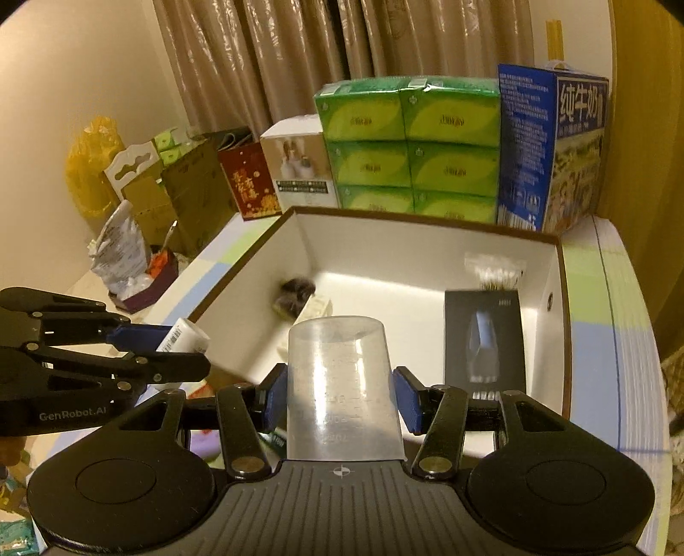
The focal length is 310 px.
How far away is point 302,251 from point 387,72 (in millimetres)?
1117

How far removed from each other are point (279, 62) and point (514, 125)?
4.308 feet

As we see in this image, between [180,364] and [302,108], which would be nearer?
[180,364]

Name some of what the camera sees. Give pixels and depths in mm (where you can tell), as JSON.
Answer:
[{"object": "clear plastic measuring cup", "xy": [342, 385]}, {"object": "black carton", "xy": [485, 342], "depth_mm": 276}, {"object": "bottle", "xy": [186, 338], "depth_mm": 176}]

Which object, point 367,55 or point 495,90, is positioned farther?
point 367,55

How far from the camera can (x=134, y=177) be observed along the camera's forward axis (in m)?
1.191

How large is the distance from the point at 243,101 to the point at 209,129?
41.4 centimetres

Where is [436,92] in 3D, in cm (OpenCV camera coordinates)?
(12.2, -26.1, 33.6)

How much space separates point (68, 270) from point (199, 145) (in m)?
0.970

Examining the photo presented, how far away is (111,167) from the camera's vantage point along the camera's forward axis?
1.078m

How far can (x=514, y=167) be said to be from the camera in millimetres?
383

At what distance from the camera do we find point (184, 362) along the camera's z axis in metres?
0.165

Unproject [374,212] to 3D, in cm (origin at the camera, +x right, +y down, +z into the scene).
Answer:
(4.0, -10.0, 36.9)

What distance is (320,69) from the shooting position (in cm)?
117.6

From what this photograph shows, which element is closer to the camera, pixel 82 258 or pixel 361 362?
pixel 361 362

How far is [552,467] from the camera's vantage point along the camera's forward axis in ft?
0.158

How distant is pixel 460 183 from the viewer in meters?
0.424

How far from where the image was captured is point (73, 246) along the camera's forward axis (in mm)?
1216
